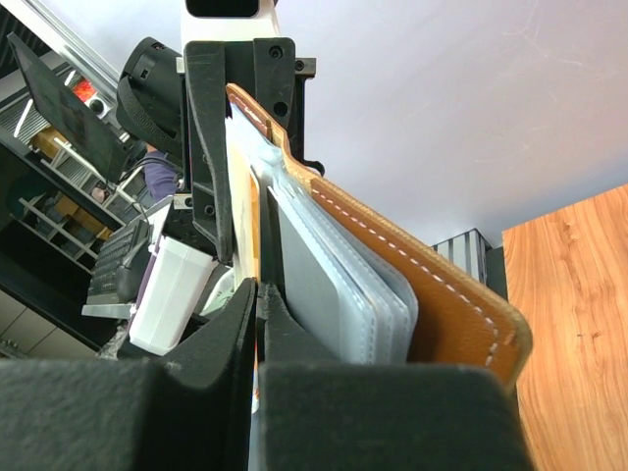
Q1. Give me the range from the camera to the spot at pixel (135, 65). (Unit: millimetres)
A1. around 284 mm

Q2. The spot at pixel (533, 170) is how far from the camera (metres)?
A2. around 0.628 m

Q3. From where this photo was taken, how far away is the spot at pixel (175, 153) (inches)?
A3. around 12.7 in

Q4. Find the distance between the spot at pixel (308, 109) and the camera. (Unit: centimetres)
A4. around 64.3 cm

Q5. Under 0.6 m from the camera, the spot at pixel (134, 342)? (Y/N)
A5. Y

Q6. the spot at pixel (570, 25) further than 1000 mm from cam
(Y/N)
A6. N

